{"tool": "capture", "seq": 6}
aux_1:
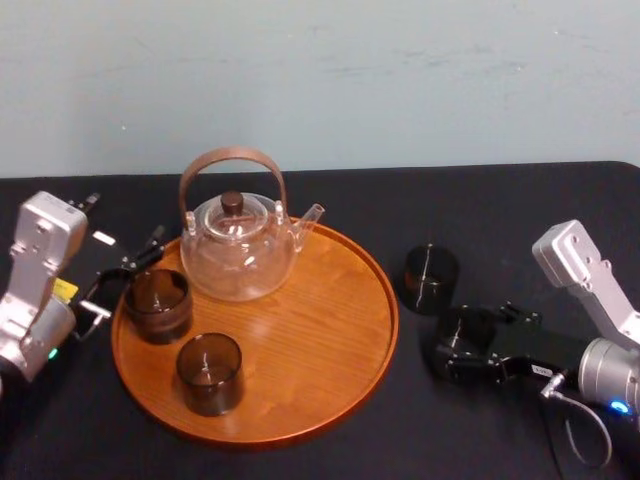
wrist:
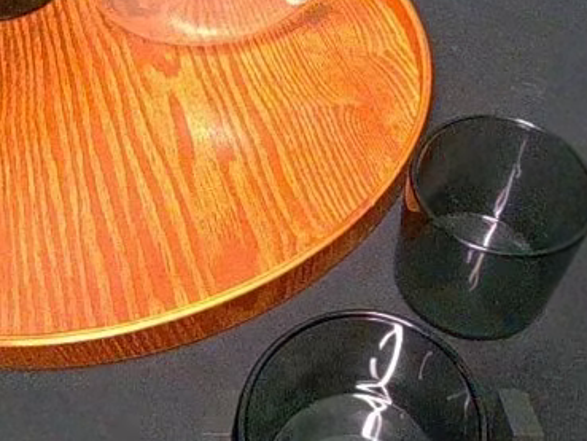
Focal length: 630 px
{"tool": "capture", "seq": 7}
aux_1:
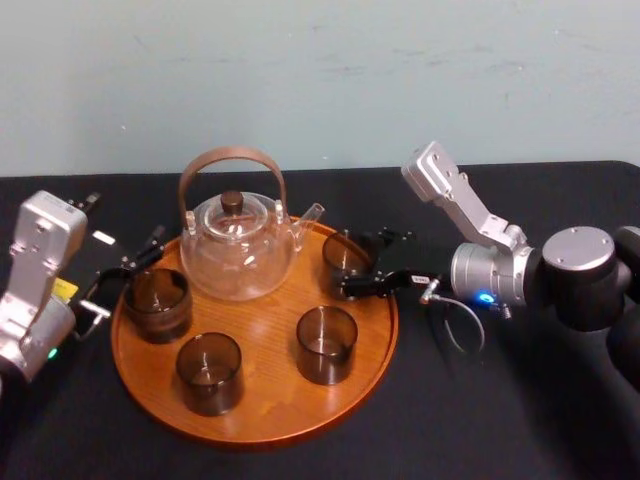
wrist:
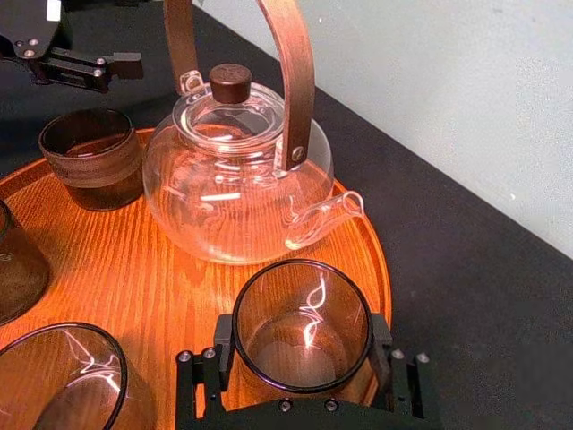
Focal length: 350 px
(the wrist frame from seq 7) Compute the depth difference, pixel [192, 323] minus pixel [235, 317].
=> I'd say 6.3 centimeters.
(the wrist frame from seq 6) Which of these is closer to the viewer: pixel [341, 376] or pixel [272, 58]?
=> The closer one is pixel [341, 376].
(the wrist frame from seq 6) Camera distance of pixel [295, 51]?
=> Around 34.6 centimeters.
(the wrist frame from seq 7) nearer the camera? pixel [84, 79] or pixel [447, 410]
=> Looks like pixel [447, 410].
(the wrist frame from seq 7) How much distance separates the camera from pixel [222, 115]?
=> Looks like 23.0 centimeters.
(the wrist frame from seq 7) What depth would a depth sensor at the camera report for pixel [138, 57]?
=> Its depth is about 25.8 centimeters.
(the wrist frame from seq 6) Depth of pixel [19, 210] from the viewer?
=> I'd estimate 28.1 centimeters.
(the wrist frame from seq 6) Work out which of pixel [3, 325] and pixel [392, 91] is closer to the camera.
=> It looks like pixel [3, 325] is nearer.
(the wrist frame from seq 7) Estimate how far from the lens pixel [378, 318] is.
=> Roughly 17.3 centimeters from the viewpoint.
